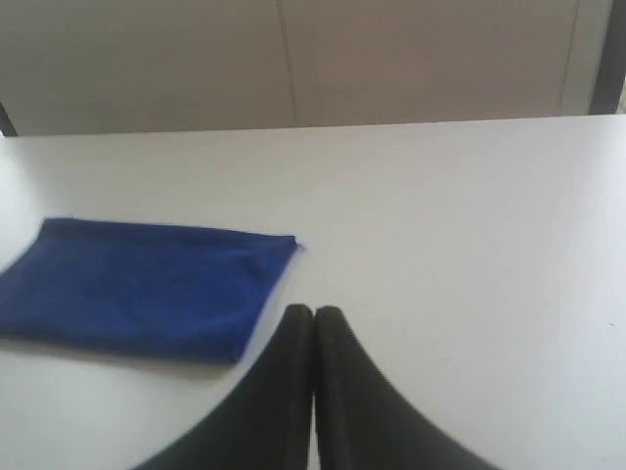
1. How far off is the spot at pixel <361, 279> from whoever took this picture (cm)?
approx. 45.0 cm
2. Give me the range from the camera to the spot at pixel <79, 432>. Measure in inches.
approx. 13.7 in
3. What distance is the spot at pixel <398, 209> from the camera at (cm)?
approx. 53.9 cm
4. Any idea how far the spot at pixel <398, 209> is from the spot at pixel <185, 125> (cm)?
approx. 60.2 cm
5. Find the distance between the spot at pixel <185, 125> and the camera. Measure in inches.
approx. 39.0 in
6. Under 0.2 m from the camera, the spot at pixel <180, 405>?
no
